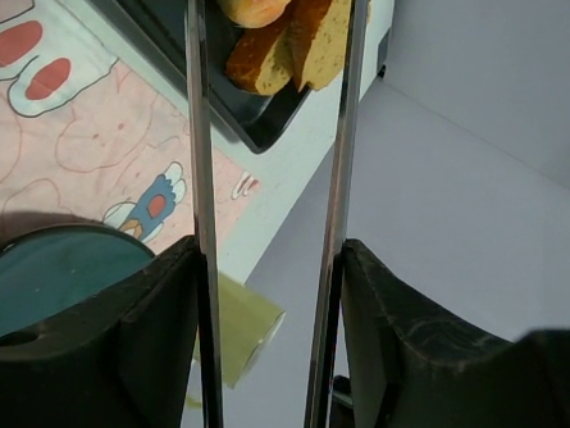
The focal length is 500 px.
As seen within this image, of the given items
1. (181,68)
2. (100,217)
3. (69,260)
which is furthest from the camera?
(100,217)

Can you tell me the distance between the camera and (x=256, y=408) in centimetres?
84.9

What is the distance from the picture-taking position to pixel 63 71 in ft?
0.709

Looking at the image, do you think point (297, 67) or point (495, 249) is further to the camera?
point (495, 249)

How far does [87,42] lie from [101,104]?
0.130ft

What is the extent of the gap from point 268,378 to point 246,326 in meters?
0.454

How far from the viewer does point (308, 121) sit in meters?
0.608

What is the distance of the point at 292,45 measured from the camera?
1.117 feet

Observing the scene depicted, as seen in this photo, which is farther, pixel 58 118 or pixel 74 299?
pixel 74 299

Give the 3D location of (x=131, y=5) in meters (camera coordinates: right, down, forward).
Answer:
(-0.062, -0.084, 0.198)

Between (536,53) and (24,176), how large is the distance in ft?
1.938

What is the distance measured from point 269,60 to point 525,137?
1.886ft

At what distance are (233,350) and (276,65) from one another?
236 mm

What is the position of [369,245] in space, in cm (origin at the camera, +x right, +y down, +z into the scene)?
(14.4, 5.3, 86.0)

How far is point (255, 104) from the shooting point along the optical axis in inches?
17.08

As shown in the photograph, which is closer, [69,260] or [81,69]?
[81,69]

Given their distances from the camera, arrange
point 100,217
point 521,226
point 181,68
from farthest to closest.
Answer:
point 521,226, point 100,217, point 181,68

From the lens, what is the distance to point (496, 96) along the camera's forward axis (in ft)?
2.380

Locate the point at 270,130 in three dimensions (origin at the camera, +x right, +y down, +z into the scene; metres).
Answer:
(-0.013, -0.077, 0.457)

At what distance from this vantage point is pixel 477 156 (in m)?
0.853

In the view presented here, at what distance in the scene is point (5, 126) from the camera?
0.206 metres

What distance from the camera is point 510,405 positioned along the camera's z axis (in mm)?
42

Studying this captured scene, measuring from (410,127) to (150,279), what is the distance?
32.46 inches
